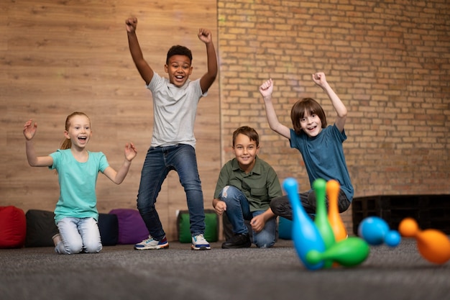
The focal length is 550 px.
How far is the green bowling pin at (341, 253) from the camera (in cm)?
176.1
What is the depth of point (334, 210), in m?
2.168
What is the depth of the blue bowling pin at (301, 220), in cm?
179.4
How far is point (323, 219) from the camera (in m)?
1.923
